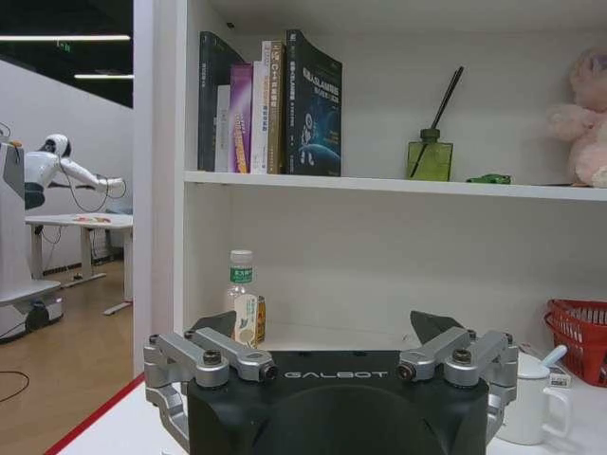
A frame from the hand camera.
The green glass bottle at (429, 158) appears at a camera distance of 31 inches.
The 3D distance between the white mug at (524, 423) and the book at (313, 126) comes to 23 inches.
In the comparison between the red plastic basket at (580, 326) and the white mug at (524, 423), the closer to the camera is the white mug.
